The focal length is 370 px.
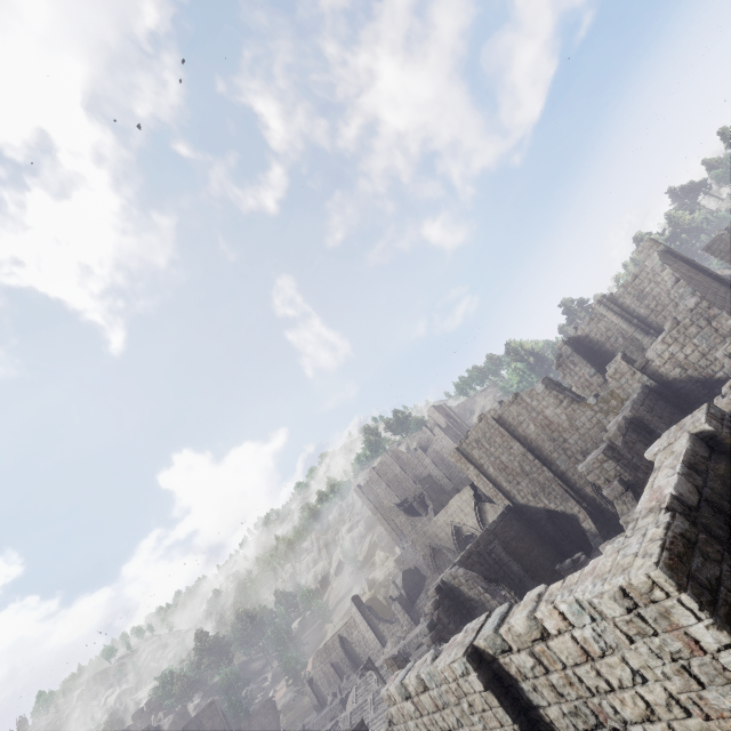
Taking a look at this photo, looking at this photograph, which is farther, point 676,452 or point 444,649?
point 444,649

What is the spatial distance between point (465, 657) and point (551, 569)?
23.9 meters

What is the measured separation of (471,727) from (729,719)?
20.9ft

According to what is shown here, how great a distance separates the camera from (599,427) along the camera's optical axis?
77.7 feet

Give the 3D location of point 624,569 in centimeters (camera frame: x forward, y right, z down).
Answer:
(498, 353, 278)

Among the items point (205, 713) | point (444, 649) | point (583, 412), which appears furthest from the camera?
point (205, 713)

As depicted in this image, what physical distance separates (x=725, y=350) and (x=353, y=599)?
42.2 meters

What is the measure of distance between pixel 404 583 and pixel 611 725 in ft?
133

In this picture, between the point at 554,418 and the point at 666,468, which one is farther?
the point at 554,418

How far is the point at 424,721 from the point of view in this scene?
1006 cm

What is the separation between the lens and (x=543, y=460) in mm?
26938

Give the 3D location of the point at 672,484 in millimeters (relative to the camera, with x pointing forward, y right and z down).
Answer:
(6125, 5139, 2000)

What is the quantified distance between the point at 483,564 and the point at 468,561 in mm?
1133

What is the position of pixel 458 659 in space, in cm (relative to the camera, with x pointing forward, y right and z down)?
(770, 196, 620)

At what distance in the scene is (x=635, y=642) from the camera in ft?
16.0

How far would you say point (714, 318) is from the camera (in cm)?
1842

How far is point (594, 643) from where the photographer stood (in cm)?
573

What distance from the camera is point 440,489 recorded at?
173 feet

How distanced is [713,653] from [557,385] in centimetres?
2400

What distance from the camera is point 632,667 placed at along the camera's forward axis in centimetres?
540

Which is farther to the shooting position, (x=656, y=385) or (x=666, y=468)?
(x=656, y=385)

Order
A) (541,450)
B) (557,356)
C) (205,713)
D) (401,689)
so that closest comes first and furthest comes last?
(401,689), (541,450), (557,356), (205,713)

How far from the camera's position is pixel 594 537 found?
24.0 metres
